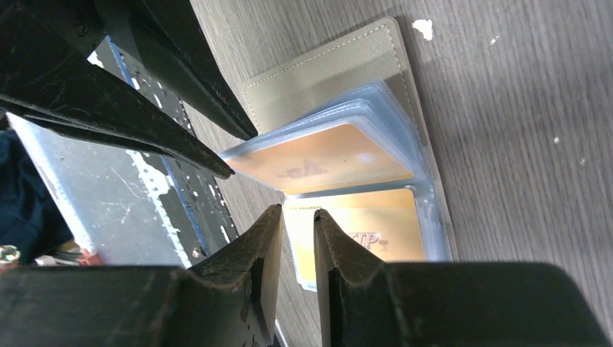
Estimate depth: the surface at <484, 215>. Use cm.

14.4

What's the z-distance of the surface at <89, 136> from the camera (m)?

0.130

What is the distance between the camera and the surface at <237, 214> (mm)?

266

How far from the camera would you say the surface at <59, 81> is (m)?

0.078

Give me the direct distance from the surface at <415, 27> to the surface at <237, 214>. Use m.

0.194

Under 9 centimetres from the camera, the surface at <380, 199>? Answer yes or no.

No.

